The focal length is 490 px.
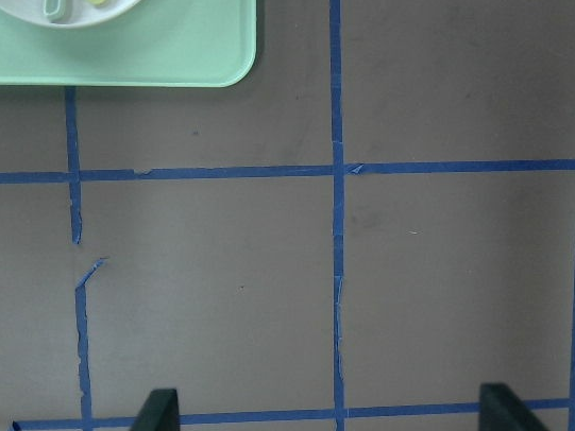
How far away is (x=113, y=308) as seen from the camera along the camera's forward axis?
46.6 cm

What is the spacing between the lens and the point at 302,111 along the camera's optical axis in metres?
0.46

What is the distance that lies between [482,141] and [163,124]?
30.1 cm

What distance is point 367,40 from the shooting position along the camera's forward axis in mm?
459

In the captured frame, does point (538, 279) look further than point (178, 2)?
Yes

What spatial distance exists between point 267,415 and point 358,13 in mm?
394

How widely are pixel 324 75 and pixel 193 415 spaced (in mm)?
349

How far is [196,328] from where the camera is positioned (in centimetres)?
47.1

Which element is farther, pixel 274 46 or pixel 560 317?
pixel 560 317

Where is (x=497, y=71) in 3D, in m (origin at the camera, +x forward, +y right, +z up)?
(0.467, 0.199, 0.136)

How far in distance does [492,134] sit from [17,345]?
0.49 m

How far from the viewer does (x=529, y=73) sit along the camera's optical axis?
18.44 inches

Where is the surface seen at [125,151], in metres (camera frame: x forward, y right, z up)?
(0.456, -0.149, 0.059)

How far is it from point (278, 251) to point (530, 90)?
0.933 ft

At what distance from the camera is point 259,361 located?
477 millimetres

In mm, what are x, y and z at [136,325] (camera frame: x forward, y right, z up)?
(468, -143, -105)

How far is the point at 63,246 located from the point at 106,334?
0.304ft

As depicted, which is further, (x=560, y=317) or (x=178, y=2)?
(x=560, y=317)

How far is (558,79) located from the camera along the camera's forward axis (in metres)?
0.47

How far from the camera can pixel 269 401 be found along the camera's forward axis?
48.1 cm

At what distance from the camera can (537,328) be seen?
48.9 cm
